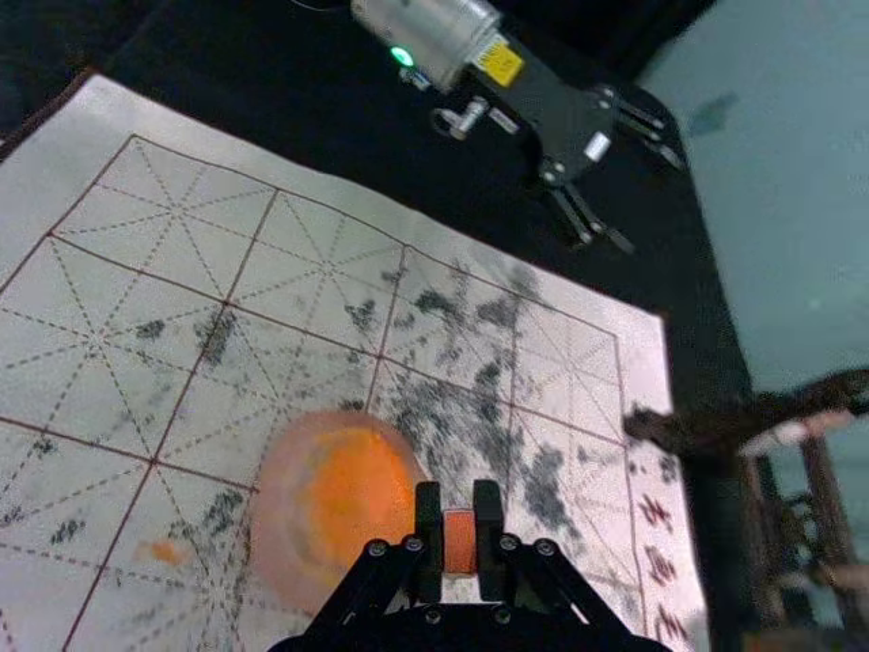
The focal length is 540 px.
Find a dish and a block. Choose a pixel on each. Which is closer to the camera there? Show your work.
Dish: pixel (326, 508), depth ≈ 27.3 cm
Block: pixel (460, 539), depth ≈ 15.1 cm
Comparison: 15.1 < 27.3
Closer: block
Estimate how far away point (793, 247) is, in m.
0.514
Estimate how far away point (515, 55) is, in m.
0.322
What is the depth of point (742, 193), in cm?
59.6
